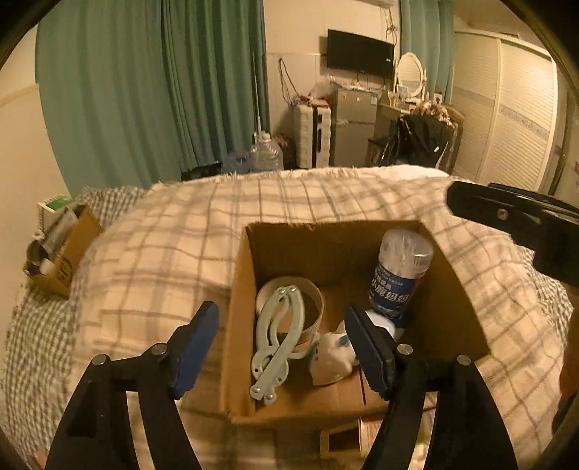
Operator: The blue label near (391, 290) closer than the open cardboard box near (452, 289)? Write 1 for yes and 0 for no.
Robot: 0
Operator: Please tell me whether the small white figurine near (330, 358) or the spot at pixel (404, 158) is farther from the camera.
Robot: the spot at pixel (404, 158)
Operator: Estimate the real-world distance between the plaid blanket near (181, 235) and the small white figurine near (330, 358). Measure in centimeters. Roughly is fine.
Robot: 27 cm
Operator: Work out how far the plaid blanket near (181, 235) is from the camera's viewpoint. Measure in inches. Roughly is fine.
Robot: 12 in
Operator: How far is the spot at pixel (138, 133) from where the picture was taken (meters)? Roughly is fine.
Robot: 1.09 m
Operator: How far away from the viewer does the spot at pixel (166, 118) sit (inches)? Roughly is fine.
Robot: 61 in
